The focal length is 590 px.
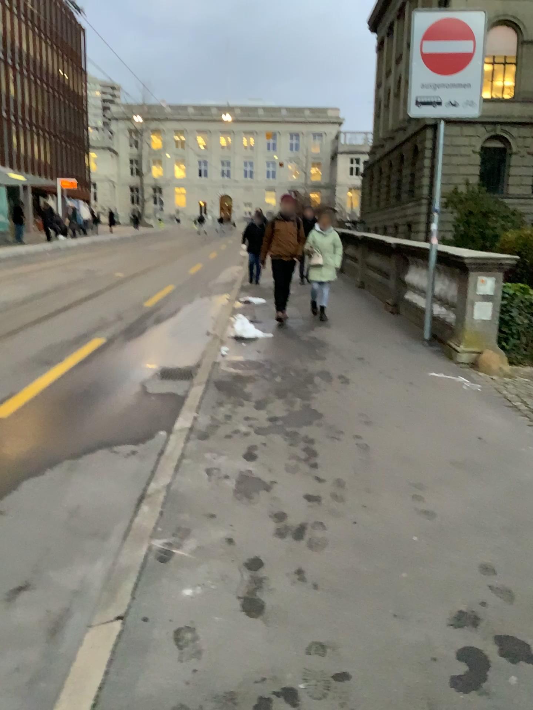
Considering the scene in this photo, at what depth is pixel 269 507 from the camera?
122 inches

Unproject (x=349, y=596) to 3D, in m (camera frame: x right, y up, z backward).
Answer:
(0.34, -1.00, -2.36)

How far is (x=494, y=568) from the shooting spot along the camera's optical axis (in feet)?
8.27

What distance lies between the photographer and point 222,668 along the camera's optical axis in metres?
2.00

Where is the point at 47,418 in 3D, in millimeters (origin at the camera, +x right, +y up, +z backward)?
(-1696, -557, -4594)

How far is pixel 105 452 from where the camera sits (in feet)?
13.3

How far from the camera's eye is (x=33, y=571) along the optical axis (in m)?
2.69

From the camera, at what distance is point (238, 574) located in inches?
99.3

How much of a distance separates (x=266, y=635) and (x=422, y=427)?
2.38m

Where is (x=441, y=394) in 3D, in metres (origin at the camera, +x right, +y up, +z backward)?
(1.48, -0.39, -4.98)

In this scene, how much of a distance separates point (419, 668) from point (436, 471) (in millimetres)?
1620

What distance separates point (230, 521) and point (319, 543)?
48 cm

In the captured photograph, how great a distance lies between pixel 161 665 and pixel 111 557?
0.84 metres

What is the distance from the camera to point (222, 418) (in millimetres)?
4441

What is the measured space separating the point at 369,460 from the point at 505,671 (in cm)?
174

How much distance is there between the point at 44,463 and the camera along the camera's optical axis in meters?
3.87

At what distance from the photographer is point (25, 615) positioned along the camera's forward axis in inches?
94.9
